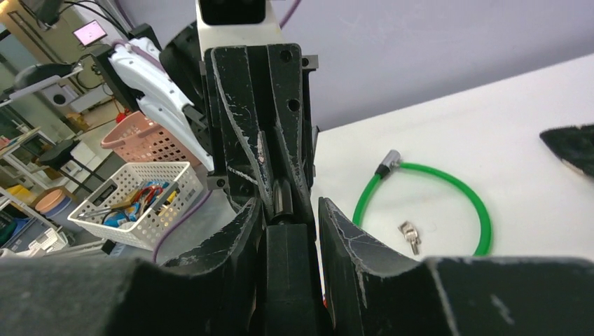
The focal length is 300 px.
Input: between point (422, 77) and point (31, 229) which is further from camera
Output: point (31, 229)
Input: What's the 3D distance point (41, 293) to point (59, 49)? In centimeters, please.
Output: about 504.2 cm
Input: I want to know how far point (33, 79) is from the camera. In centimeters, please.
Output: about 52.5 cm
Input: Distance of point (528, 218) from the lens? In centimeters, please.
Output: about 37.1 cm
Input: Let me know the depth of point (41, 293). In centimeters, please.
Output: about 3.2 cm
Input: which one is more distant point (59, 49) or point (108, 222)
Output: point (59, 49)
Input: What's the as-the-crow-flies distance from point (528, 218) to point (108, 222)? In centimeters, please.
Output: about 82.7 cm
